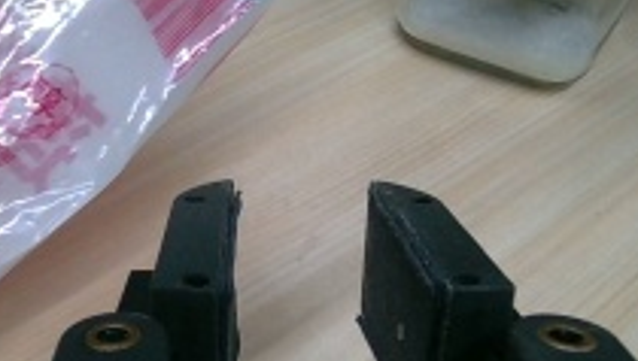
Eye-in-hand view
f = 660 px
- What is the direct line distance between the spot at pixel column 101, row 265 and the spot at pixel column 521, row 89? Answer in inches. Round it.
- 6 in
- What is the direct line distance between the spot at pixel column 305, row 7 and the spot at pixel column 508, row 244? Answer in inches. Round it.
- 5 in
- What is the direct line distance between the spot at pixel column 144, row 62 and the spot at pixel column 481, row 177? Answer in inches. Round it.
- 5 in
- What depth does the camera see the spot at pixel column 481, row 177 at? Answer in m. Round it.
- 0.22 m
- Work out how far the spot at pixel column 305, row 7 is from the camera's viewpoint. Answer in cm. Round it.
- 27 cm
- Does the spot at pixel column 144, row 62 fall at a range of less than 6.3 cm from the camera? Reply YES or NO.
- NO
